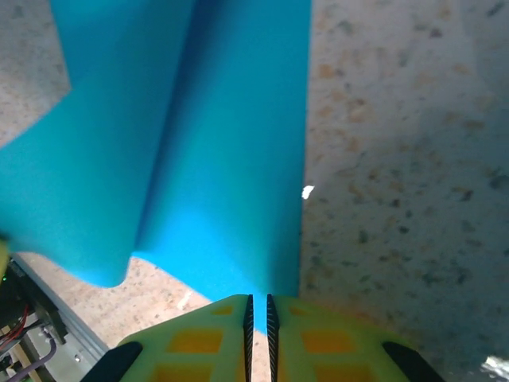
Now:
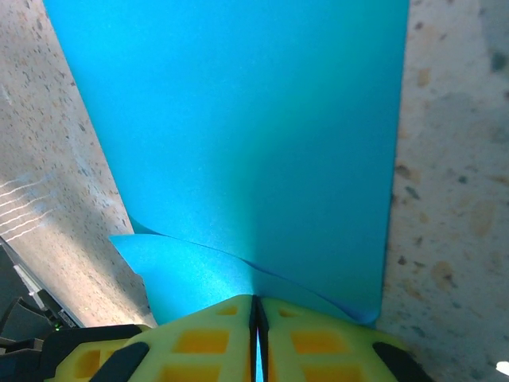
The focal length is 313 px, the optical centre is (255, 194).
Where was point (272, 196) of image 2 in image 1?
out of view
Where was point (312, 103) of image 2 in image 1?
out of view
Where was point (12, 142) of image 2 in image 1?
out of view
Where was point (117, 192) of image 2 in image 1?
[51, 22]
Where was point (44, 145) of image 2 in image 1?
out of view
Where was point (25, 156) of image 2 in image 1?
out of view
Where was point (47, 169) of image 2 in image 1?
out of view
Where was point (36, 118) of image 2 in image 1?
out of view
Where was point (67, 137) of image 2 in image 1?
out of view
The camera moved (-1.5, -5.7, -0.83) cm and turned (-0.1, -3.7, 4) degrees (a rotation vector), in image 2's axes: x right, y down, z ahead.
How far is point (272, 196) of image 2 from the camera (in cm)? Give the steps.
Match in image 1: out of view, so can't triangulate
Estimated depth ≈ 7.0 cm
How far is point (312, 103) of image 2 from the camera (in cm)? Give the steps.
Match in image 1: out of view, so can't triangulate
Estimated depth ≈ 5.4 cm
